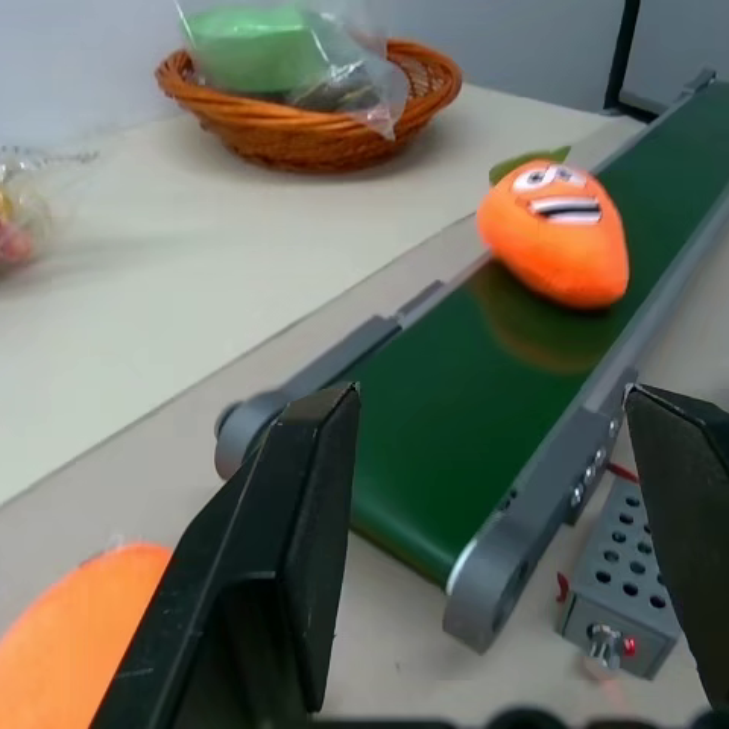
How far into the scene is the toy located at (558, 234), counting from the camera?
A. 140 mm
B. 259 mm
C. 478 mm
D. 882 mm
B. 259 mm
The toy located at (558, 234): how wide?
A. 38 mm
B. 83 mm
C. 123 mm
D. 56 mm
D. 56 mm
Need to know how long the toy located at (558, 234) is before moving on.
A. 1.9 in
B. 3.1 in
B. 3.1 in
